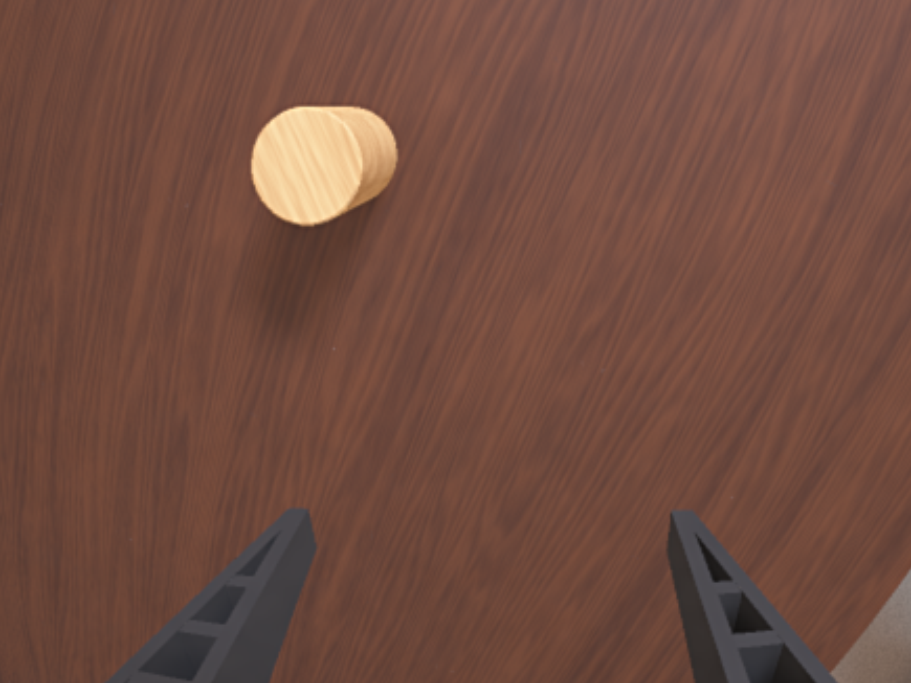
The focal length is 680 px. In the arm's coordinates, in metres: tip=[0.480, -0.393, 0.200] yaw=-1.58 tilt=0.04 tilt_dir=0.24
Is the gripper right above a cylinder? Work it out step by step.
Cylinder: at (321, 162)
Going straight down, the gripper lands at: (518, 296)
Offset right in the picture ≈ -0.065 m
Offset up in the picture ≈ 0.063 m
Picture right, in the arm's axes = (cos(yaw), sin(yaw)) = (cos(-1.58), sin(-1.58)) = (-0.009, -1.000)
Picture up, in the arm's axes = (-sin(yaw), cos(yaw)) = (1.000, -0.009)
Move = offset right × picture right + offset up × picture up = -0.065 × (-0.009, -1.000) + 0.063 × (1.000, -0.009) = (0.064, 0.064) m
Goal = tip + move = (0.480, -0.393) + (0.064, 0.064) = (0.544, -0.329) m
Distance to move = √(0.064² + 0.064²) = 0.091 m
Lined up (within 0.02 m)? 0.091 ≥ 0.02, so no
